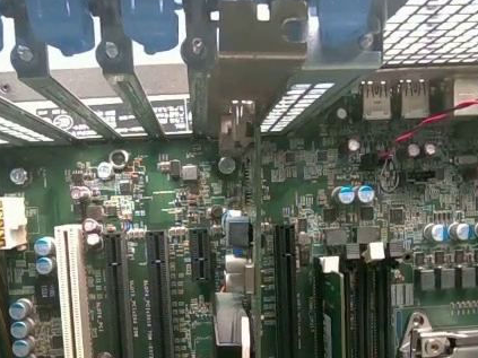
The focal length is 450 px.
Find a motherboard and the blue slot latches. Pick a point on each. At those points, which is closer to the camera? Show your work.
Motherboard: pixel (171, 185), depth ≈ 21.6 cm
Blue slot latches: pixel (57, 6), depth ≈ 9.0 cm
Compare the depths: 9.0 < 21.6
Closer to the camera: blue slot latches
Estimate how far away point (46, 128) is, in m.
0.173
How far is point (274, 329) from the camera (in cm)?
22.0
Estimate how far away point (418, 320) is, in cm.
22.3
